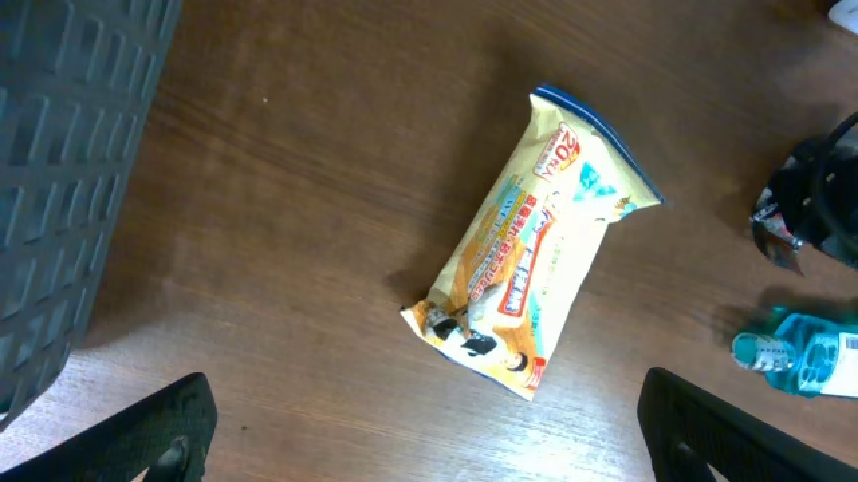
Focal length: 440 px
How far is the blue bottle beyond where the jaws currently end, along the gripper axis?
217 millimetres
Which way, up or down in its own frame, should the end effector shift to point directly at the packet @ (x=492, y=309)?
down
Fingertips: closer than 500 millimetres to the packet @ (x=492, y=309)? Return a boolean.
true
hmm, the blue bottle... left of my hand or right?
right
